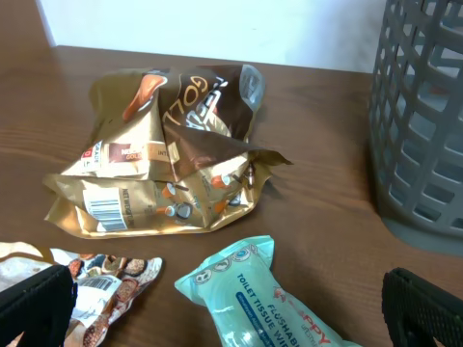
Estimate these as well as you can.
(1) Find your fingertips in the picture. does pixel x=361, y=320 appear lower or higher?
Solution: Pixel x=361, y=320 is lower in the picture.
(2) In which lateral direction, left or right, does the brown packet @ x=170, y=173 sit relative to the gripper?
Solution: The brown packet @ x=170, y=173? left.
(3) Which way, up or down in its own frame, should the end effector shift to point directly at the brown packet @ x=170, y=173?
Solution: You'd move down.
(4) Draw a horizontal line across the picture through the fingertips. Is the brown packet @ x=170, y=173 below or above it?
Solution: The brown packet @ x=170, y=173 appears above the fingertips in the picture.
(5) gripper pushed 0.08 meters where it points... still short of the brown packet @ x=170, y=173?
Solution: yes
